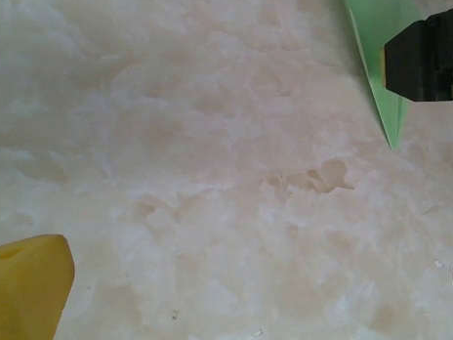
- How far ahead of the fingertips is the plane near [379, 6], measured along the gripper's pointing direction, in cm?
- 34.1 cm
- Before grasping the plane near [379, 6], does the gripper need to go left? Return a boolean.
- false
